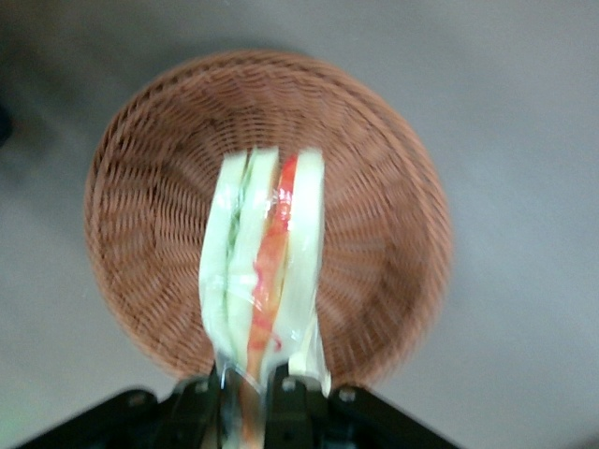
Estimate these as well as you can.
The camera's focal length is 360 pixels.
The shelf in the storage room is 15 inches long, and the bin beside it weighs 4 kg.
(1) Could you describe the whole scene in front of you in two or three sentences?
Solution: My black gripper is holding a sandwich in clear plastic wrap, with white bread and a red and orange filling. Below it is a round, brown woven basket on a plain grey surface. The image is a little blurry, and a small dark object is partly visible at the left edge.
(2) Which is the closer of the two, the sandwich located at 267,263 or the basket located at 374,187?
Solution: sandwich
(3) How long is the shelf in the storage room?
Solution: The shelf in the storage room is 15 inches long.
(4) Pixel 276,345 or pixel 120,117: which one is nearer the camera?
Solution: pixel 276,345
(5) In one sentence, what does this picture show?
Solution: It shows a plastic-wrapped sandwich held by a black gripper over a round woven basket on a grey surface.
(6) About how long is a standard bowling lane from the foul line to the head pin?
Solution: A standard bowling lane is 60 feet, or about 18.3 metres, from the foul line to the head pin.
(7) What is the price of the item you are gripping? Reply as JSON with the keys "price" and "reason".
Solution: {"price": null, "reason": "I can't tell the price from the photo."}
